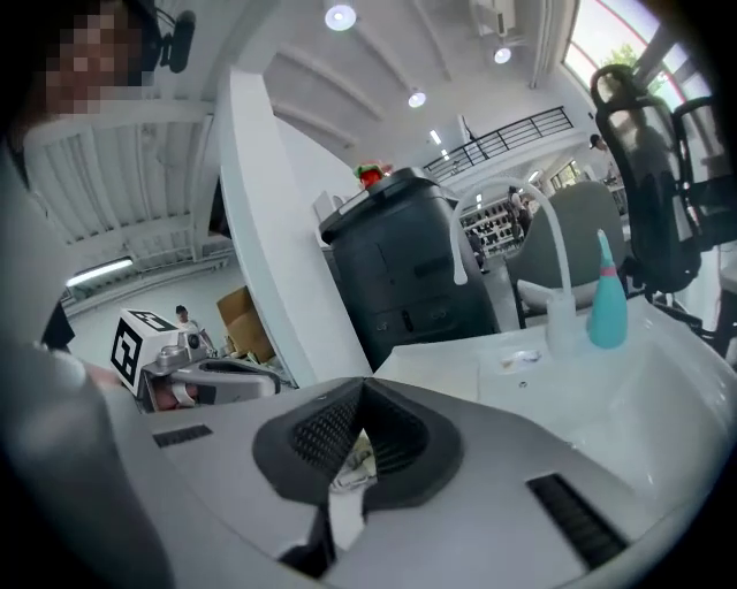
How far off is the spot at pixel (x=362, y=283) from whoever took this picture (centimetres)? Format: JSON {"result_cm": 70.5}
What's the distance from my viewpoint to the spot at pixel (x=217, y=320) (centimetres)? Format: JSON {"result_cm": 295.6}
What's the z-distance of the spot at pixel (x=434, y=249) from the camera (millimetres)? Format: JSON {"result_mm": 533}
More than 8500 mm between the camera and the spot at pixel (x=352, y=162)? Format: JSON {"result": false}
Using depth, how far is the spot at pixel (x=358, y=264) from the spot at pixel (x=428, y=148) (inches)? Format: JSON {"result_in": 241.2}
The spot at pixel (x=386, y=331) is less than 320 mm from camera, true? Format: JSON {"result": false}
